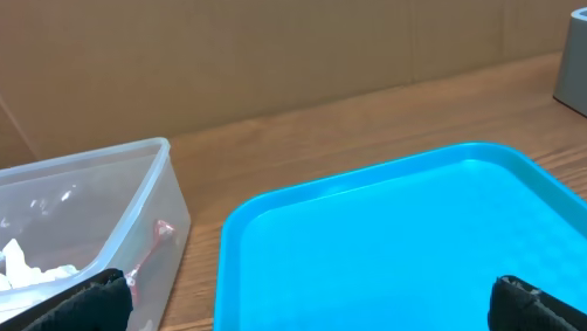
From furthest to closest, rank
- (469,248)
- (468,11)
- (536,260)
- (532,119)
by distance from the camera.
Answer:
(468,11) → (532,119) → (469,248) → (536,260)

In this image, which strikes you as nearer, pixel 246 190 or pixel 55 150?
pixel 246 190

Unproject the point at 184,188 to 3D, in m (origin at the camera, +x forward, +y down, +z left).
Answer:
(0.482, 0.029, 0.136)

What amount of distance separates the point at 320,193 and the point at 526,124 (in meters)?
0.261

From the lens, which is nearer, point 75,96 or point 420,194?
point 420,194

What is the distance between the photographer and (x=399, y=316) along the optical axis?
0.264m

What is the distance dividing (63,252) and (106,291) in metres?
0.406

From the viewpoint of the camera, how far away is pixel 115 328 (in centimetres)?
9.2

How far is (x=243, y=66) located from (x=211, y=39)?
0.061 meters

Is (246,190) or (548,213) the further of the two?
(246,190)

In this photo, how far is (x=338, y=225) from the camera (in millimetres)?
358

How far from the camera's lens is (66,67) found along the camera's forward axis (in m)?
0.587

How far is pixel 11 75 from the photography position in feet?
1.943

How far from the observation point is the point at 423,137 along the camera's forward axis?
458 mm

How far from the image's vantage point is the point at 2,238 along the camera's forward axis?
43.2cm

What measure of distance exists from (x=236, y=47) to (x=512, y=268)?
465mm

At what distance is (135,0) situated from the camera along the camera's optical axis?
539 mm

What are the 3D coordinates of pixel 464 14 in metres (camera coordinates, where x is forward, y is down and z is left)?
(0.556, -0.229, -0.260)

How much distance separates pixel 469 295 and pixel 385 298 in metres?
0.059

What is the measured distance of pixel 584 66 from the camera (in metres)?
0.407

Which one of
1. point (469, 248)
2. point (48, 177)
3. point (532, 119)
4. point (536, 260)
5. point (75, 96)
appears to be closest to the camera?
point (536, 260)

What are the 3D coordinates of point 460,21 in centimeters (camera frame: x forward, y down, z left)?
(56.1, -22.0, -25.4)

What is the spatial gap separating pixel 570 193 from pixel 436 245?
0.385ft
